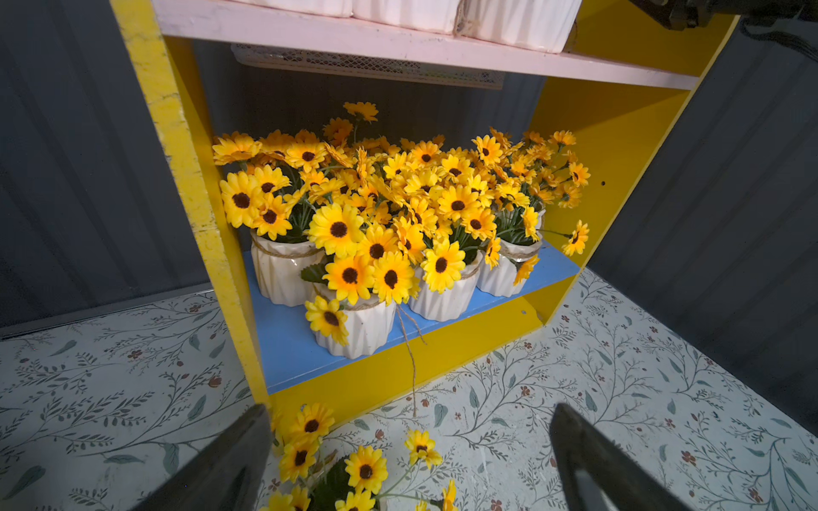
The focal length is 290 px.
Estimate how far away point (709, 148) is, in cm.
56.3
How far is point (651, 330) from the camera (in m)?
0.603
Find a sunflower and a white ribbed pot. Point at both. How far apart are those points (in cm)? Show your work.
Sunflower: at (367, 472), depth: about 24.1 cm
White ribbed pot: at (495, 281), depth: about 38.3 cm
Gap in the image plane: about 20.5 cm
Depth gap = 38.3 - 24.1 = 14.2 cm
Straight-line distance = sqrt(gap in the image plane^2 + depth gap^2) = sqrt(20.5^2 + 14.2^2) = 24.9 cm
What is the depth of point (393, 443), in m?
0.372
